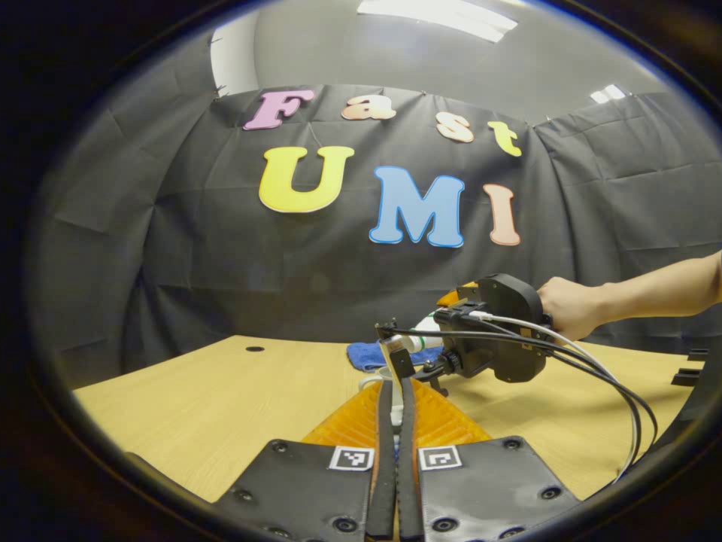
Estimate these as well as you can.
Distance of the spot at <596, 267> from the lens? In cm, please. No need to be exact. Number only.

63

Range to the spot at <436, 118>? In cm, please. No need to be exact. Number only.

89

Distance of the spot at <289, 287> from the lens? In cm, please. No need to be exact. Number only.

82

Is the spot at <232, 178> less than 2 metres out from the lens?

yes

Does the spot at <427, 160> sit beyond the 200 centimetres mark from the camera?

no

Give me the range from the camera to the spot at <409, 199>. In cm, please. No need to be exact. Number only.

86

